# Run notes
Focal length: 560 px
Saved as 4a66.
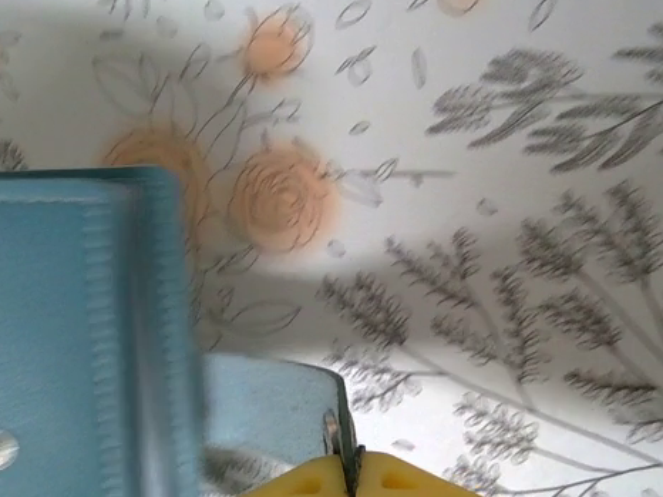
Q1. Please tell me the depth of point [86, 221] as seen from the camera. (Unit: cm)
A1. Approximately 10.6 centimetres.

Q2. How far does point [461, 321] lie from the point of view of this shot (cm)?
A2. That's 12.8 centimetres.

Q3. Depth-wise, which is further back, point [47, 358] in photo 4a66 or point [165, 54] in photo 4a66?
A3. Point [165, 54] in photo 4a66 is deeper.

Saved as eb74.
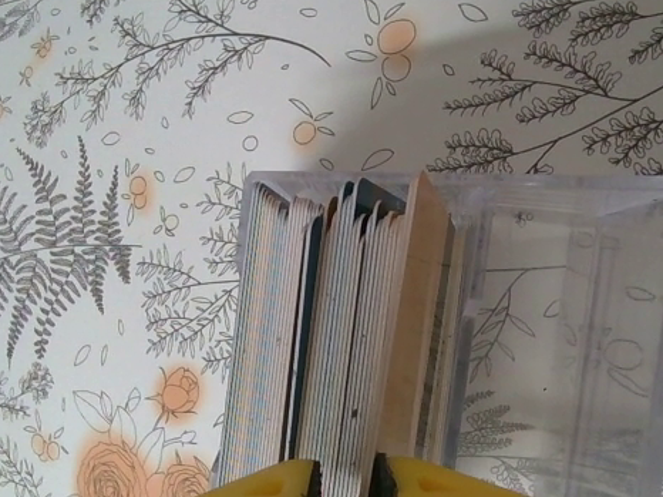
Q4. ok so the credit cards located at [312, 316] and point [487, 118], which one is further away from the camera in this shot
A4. Probably point [487, 118].

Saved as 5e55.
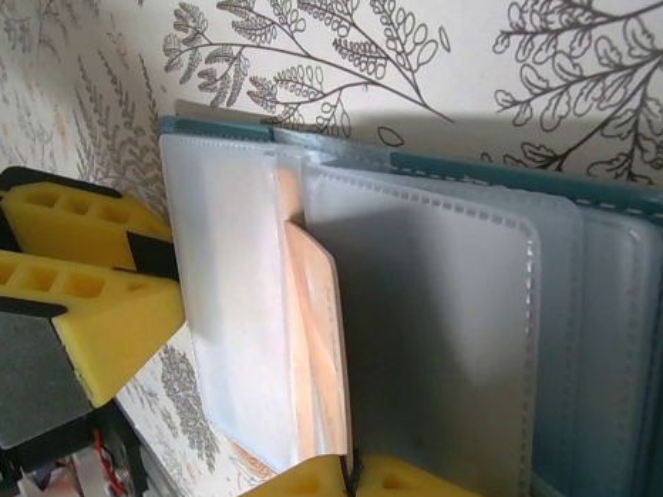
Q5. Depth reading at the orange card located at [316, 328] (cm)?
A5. Estimated at 11.3 centimetres.

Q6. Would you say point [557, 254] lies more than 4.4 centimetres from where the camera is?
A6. yes

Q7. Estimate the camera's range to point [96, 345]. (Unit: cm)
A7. It's about 15.0 centimetres away.

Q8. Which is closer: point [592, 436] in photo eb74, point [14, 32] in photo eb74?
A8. Point [592, 436] in photo eb74 is nearer.

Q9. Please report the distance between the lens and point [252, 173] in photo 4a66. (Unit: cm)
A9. Roughly 14.7 centimetres from the viewpoint.

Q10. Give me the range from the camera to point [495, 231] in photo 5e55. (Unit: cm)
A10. That's 8.1 centimetres.

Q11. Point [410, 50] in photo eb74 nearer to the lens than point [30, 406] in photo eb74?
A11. yes

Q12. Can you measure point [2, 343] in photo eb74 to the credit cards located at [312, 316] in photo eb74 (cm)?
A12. The distance is about 21.8 centimetres.

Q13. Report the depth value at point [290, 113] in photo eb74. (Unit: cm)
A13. 19.4 centimetres, roughly.

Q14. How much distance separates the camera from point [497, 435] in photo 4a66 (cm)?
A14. Roughly 12.5 centimetres from the viewpoint.

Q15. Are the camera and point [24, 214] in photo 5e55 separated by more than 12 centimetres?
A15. yes

